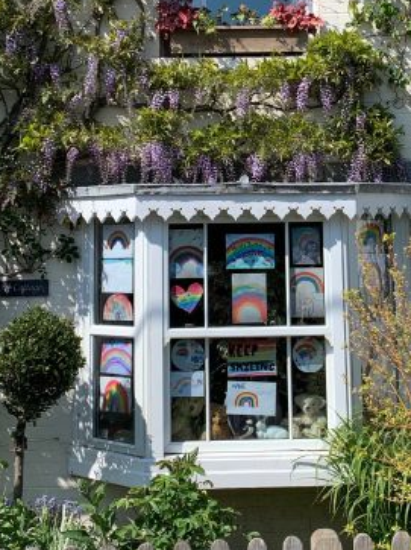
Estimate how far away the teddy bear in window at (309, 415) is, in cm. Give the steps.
Endpoints: (309, 393), (309, 439)
True span ≈ 34.0 cm
Apparent span = 439 - 393 = 46 px
Focal length ≈ 960 px
Depth = focal length × true span / apparent span = 960 × 34.0 / 46 = 709.6 cm
